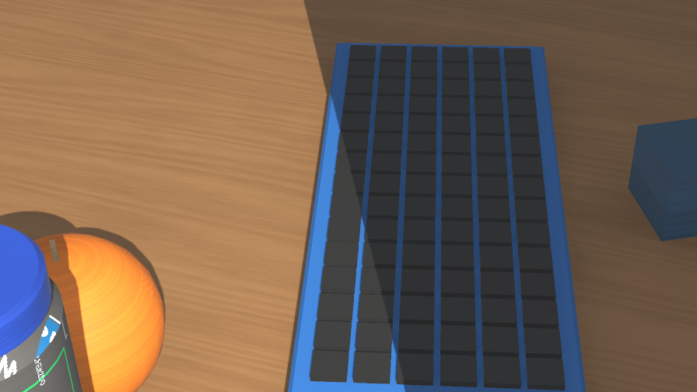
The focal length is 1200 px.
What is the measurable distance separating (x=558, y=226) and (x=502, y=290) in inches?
2.39

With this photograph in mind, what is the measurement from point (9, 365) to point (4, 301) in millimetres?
21

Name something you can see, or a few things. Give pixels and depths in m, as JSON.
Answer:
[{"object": "keyboard", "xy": [438, 229], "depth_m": 0.611}]

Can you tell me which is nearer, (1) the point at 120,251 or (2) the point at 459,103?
(1) the point at 120,251

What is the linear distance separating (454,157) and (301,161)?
0.089 meters

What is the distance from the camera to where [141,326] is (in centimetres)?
50.4

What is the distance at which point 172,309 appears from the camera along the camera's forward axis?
58.7 cm

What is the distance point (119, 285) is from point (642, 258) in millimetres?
268

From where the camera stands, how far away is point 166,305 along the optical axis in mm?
590

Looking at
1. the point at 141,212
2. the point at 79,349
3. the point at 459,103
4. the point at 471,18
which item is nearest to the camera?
the point at 79,349

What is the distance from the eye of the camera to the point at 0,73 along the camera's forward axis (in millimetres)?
761

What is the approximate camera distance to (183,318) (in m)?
0.582

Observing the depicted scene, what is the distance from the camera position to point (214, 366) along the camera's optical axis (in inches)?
21.91

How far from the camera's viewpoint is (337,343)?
543mm

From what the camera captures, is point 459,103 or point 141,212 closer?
point 141,212

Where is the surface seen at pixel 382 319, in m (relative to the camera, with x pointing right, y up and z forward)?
(0.016, -0.057, 0.556)

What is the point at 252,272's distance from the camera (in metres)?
0.608

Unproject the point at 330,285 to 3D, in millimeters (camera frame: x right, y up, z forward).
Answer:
(-9, -43, 574)
